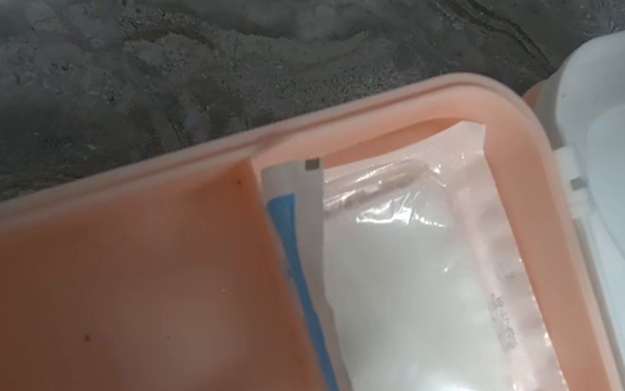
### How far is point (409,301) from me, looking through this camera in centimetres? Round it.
Close to 14 centimeters.

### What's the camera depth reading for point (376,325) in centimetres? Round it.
Roughly 14 centimeters.

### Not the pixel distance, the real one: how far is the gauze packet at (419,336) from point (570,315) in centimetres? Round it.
Close to 4 centimeters.

